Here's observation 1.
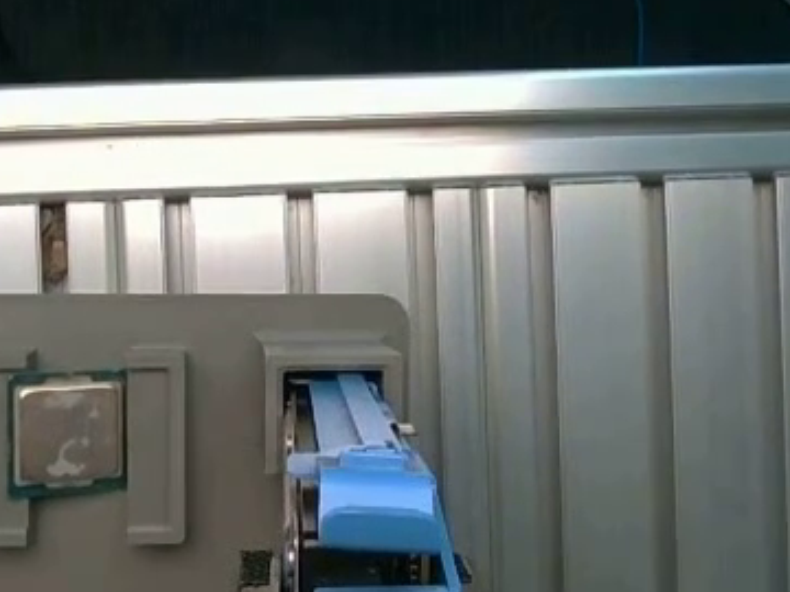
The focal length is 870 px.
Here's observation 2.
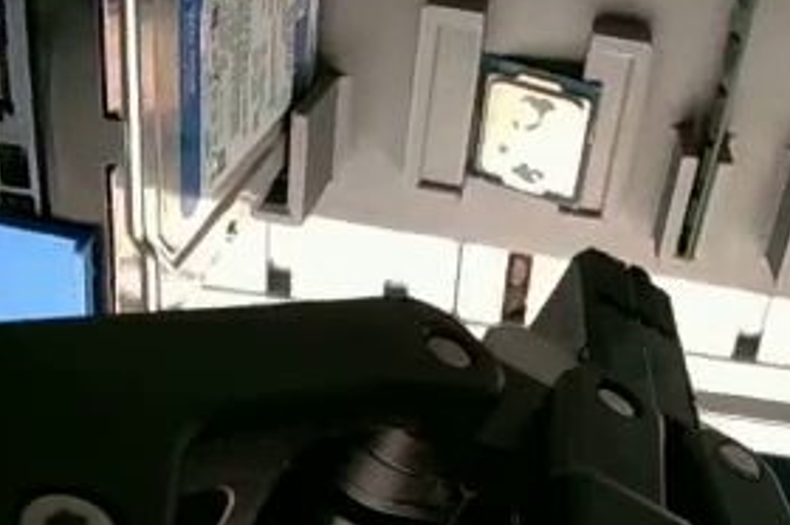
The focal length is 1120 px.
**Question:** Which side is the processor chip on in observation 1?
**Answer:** left

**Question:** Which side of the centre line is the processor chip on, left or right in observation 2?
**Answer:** right

